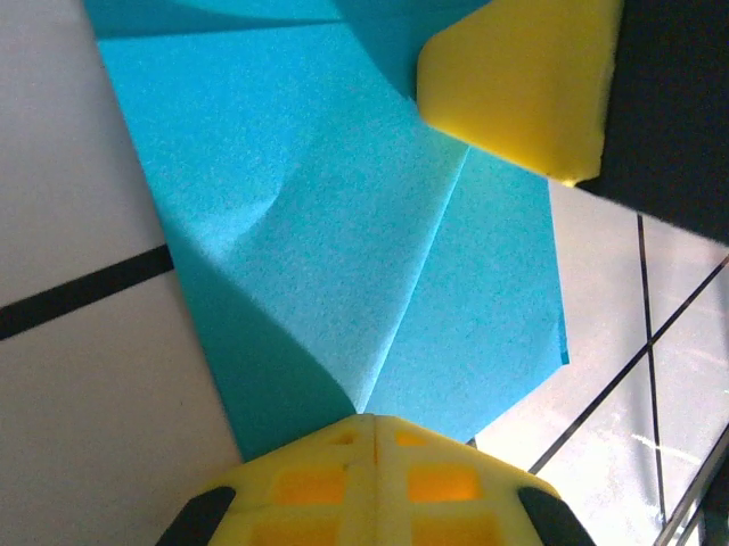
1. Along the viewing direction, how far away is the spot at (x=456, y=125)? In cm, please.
Around 8.4 cm.
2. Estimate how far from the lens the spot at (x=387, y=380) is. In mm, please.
The camera is 97 mm from the spot at (x=387, y=380).
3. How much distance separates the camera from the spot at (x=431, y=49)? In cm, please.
That's 8.4 cm.
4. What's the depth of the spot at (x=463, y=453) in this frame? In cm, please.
Roughly 7.4 cm.
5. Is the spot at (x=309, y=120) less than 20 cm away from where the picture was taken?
yes
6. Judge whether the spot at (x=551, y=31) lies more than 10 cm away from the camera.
no
